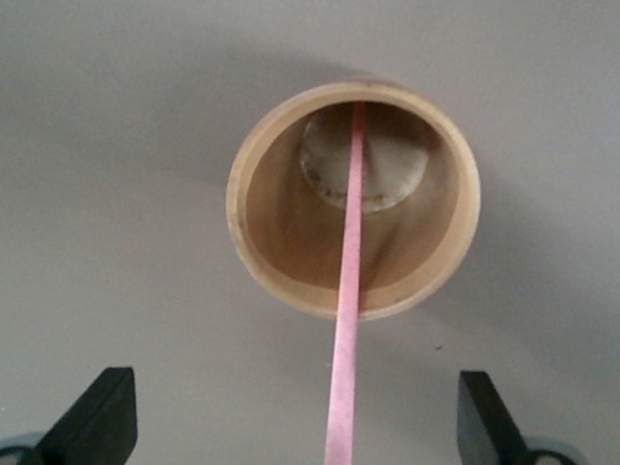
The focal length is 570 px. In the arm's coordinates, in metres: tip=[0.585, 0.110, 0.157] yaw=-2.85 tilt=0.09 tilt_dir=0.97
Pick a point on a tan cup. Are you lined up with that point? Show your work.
Tan cup: at (282, 260)
Spot straight below the gripper: (337, 236)
Gap right in the image ~ -0.012 m
Gap up in the image ~ 0.021 m, after correcting for the viewing angle (in raw pixels, the point is below the landing spot)
Image right, in the arm's axes = (cos(yaw), sin(yaw)) = (cos(-2.85), sin(-2.85)) = (-0.958, -0.287)
Image up, in the arm's axes = (-sin(yaw), cos(yaw)) = (0.287, -0.958)
Move = gap right * image right + gap up * image up = -0.012 * (-0.958, -0.287) + 0.021 * (0.287, -0.958) = (0.018, -0.017) m
Goal = tip + move = (0.585, 0.110) + (0.018, -0.017) = (0.603, 0.093) m
Length of the move = sqrt(0.018**2 + (-0.017)**2) = 0.025 m
Lined up (within 0.02 m)? 0.025 >= 0.02, so no
